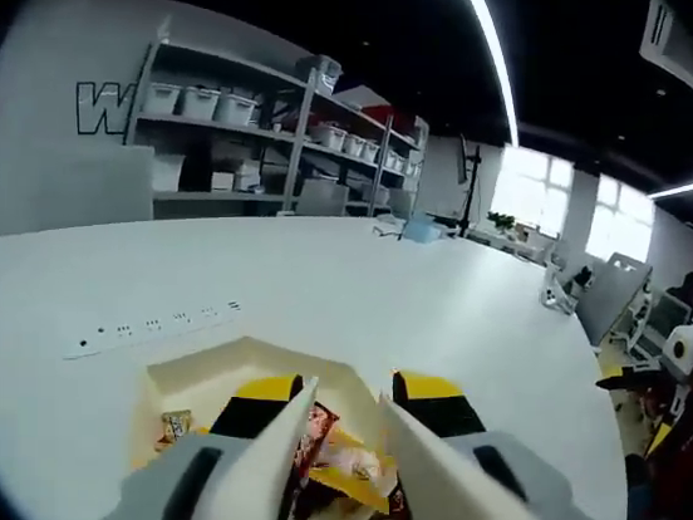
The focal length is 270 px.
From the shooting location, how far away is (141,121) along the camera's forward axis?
1164 millimetres

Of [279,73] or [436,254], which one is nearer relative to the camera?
[436,254]

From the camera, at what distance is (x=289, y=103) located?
246.8 centimetres

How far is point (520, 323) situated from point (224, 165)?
8.174ft

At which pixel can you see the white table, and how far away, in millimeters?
(352, 280), 550 millimeters

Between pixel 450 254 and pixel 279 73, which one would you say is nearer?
pixel 450 254

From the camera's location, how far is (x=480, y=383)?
0.281 metres

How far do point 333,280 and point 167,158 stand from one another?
1.879m

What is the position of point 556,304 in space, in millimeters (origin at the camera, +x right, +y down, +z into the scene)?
(617, 133, 590)

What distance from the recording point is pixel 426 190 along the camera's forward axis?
5265 mm

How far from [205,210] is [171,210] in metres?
0.350

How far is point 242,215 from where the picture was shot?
2.568 meters

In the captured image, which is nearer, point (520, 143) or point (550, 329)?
point (550, 329)

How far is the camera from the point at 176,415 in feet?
0.481

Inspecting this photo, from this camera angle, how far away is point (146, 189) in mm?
661

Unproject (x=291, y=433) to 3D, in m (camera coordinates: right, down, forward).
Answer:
(-0.016, 0.051, 0.065)

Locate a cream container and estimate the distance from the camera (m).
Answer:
(209, 369), 0.206 m

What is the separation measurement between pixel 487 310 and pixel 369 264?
0.319 meters

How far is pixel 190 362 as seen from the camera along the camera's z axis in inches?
7.56
